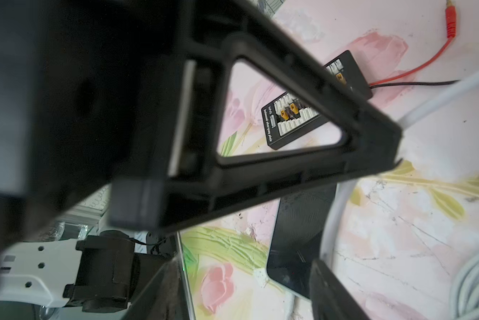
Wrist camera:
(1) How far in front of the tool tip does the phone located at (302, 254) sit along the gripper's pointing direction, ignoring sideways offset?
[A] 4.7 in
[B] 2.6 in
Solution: [A]
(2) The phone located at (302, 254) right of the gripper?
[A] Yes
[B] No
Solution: [A]
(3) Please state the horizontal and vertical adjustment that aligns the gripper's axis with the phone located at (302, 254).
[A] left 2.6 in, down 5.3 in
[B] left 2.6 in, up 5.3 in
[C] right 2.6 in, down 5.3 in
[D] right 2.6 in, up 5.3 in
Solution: [C]
